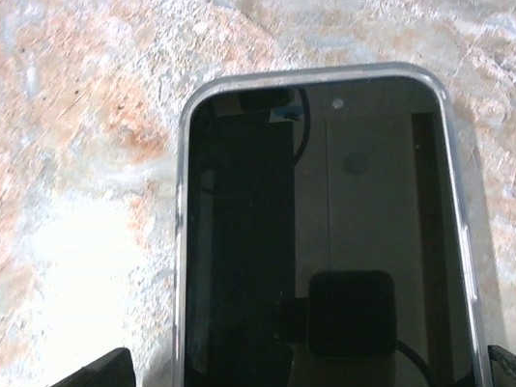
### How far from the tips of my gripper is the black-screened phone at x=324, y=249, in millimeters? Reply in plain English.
Distance from the claw tips to the black-screened phone at x=324, y=249 is estimated at 30 millimeters.

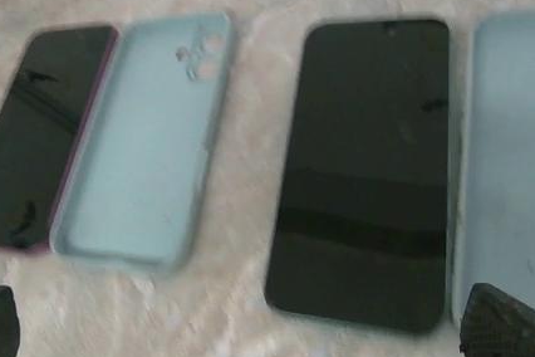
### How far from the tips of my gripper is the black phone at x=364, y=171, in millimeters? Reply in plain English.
Distance from the claw tips to the black phone at x=364, y=171 is estimated at 129 millimeters.

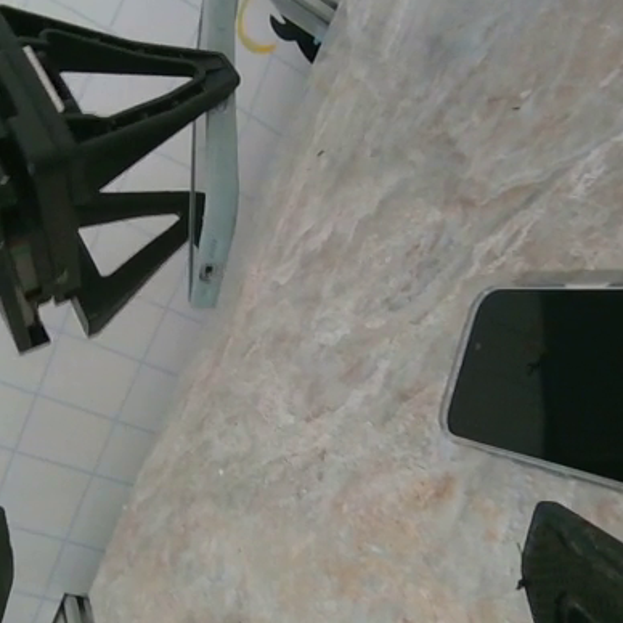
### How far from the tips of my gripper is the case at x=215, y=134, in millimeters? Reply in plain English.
Distance from the claw tips to the case at x=215, y=134 is estimated at 154 millimeters.

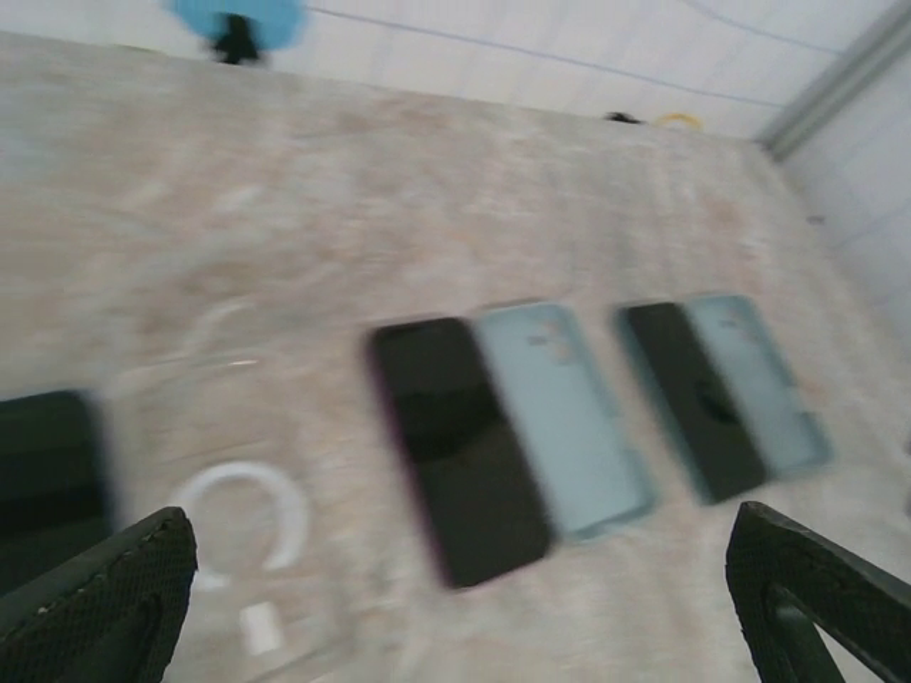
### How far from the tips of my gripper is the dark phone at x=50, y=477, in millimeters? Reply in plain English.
Distance from the claw tips to the dark phone at x=50, y=477 is estimated at 207 millimeters.

